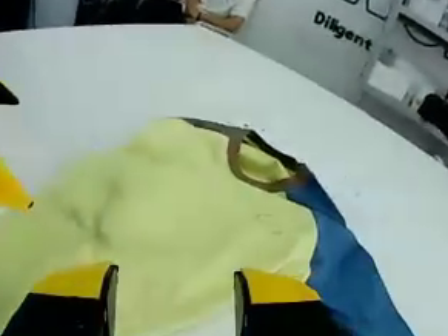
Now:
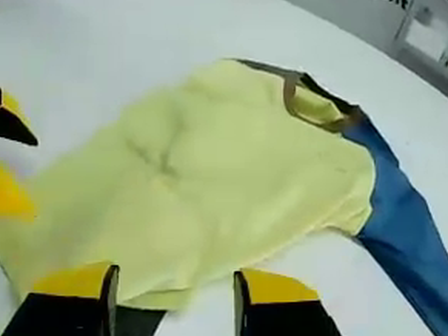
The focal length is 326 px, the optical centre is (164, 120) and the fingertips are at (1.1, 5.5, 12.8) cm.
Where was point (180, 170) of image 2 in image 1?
[113, 235]
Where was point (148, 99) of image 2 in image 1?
[89, 159]
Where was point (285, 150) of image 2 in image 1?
[224, 212]
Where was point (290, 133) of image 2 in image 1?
[230, 195]
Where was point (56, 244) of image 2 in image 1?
out of view
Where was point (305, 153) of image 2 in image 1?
[244, 215]
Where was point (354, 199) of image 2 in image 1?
[293, 262]
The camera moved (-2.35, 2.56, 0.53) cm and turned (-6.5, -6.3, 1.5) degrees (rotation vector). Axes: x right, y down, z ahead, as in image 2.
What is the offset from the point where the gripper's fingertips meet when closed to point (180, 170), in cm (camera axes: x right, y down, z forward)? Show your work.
In image 1: (113, 235)
Lens distortion: too large to triangulate
Depth ~ 25.1 cm
Right of the camera = (x - centre x) * depth / focal length = (180 - 164) * 25.1 / 326 = 1.2 cm
Down from the camera = (y - centre y) * depth / focal length = (170 - 120) * 25.1 / 326 = 3.8 cm
Offset = (right, down, depth) - fingertips = (1.2, 3.8, 25.1) - (1.1, 5.5, 12.8) = (0.1, -1.7, 12.3) cm
Is that point where the fingertips would close? no
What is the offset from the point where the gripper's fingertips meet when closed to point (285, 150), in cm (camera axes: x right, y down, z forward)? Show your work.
In image 1: (224, 212)
Lens distortion: too large to triangulate
Depth ~ 30.3 cm
Right of the camera ~ 11.8 cm
Down from the camera ~ 2.9 cm
Offset = (right, down, depth) - fingertips = (11.8, 2.9, 30.3) - (1.1, 5.5, 12.8) = (10.7, -2.6, 17.5) cm
Is that point where the fingertips would close? no
